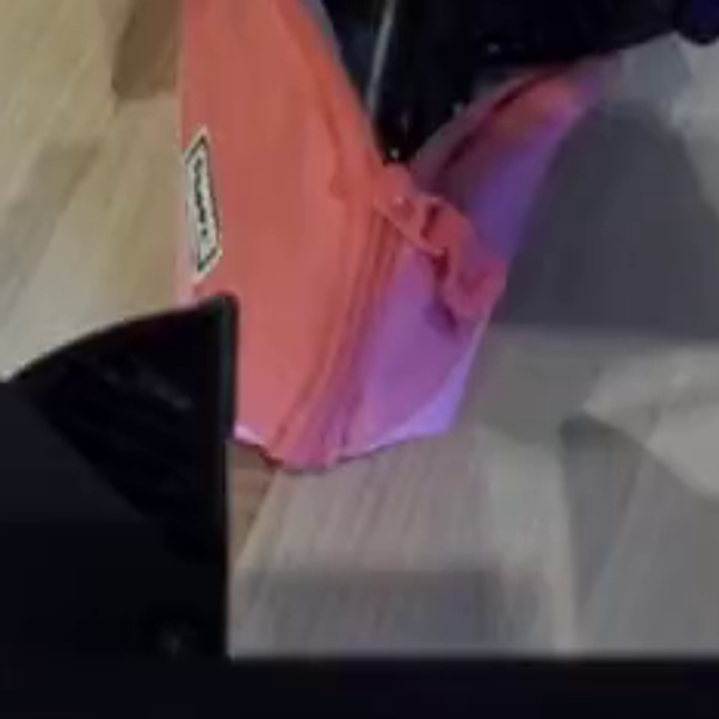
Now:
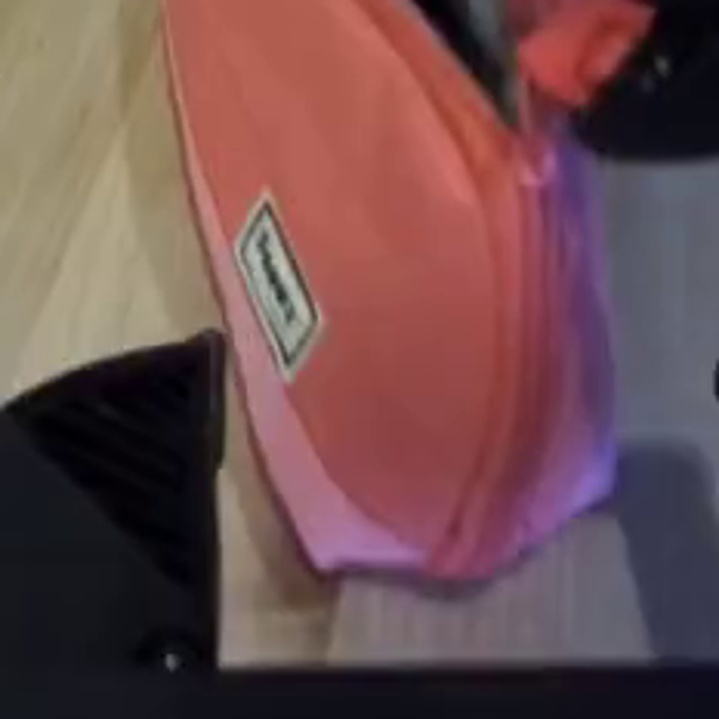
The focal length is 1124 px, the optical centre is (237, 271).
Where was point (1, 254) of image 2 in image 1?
[53, 124]
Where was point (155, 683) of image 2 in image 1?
on the gripper
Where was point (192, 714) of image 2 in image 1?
on the gripper
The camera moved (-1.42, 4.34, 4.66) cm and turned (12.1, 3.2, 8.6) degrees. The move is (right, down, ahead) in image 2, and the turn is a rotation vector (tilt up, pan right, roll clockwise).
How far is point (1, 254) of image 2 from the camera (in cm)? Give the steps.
Same point in image 1: (53, 124)
Lens distortion: small
With the camera's turn undone = (53, 124) rotated by (-12.1, -3.2, -8.6) degrees = (-14, 395)
Disparity in y = 395 - 254 = 141 px
Pixels from centre = 395 - 271 = 124 px
Depth = (focal length × move down - pixels from centre × move ahead) / disparity = (1124 × 4.34 - 124 × 4.66) / 141 = (4878.16 - 577.84) / 141 = 4300.32 / 141 = 30.5 cm
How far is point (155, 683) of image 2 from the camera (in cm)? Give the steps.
Same point in image 1: it moves with the camera, so can't triangulate
Estimated depth ≈ 9.7 cm
